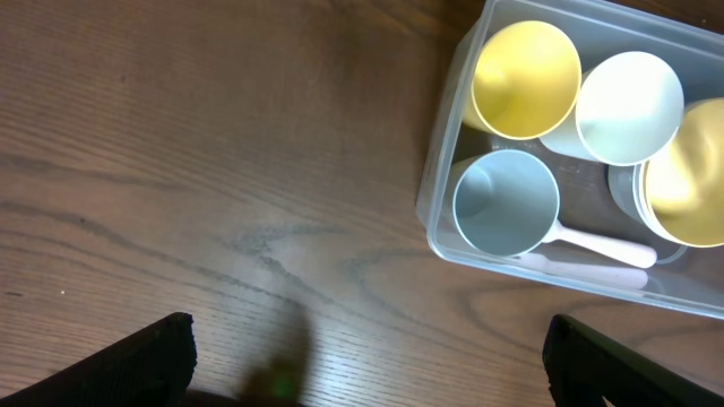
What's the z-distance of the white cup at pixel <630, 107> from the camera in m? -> Roughly 0.265 meters.
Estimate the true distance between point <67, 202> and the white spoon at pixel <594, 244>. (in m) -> roughly 0.482 meters
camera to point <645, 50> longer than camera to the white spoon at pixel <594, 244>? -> Nope
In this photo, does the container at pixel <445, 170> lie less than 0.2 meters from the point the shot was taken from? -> Nope
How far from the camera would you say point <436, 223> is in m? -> 0.242 meters from the camera.
